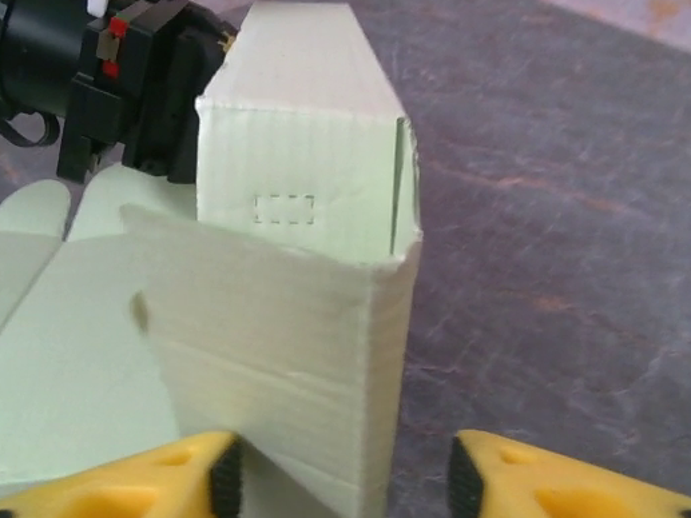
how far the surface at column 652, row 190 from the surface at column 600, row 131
I'd say 76 mm.
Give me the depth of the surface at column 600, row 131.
About 417 mm from the camera.
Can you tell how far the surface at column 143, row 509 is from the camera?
Maybe 70 mm.
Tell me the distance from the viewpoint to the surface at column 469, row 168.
The camera is 395 mm from the surface at column 469, row 168.
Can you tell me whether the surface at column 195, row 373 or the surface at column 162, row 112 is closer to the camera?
Closer: the surface at column 195, row 373
